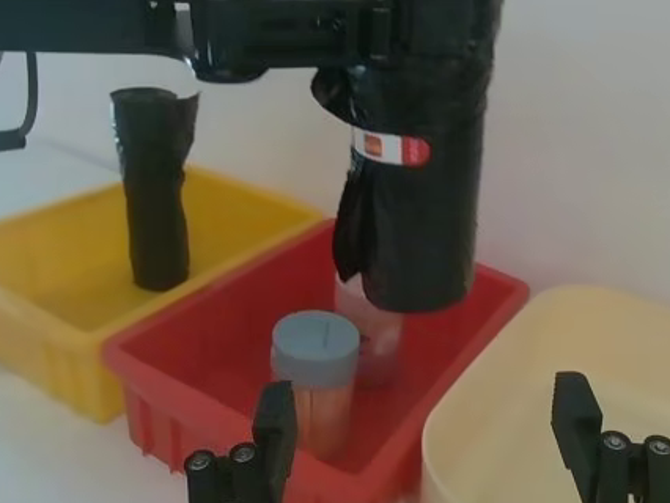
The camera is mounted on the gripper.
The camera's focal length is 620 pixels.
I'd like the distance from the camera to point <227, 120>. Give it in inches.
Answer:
24.6 inches
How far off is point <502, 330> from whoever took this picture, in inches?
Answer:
14.7 inches
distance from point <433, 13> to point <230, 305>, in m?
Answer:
0.289 meters
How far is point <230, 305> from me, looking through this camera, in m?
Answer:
0.427 meters
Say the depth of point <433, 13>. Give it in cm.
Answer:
17.6 centimeters
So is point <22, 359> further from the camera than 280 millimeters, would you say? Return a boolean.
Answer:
true
